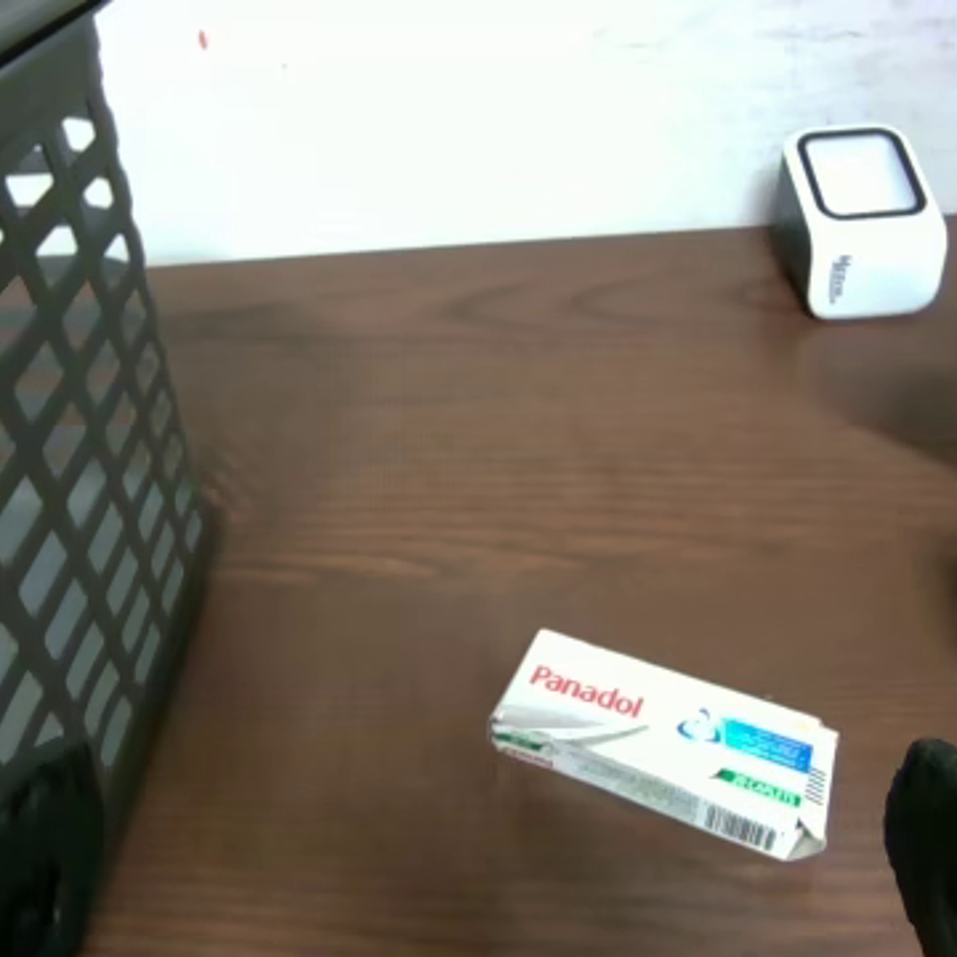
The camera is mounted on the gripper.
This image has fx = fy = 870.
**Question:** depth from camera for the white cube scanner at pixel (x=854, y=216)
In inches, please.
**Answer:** 21.3 in or so.

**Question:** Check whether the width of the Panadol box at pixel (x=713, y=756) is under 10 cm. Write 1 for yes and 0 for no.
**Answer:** 1

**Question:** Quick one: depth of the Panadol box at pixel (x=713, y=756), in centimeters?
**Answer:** Roughly 32.7 cm from the viewpoint.

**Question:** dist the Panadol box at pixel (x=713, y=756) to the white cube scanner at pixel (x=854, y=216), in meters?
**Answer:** Somewhere around 0.374 m.

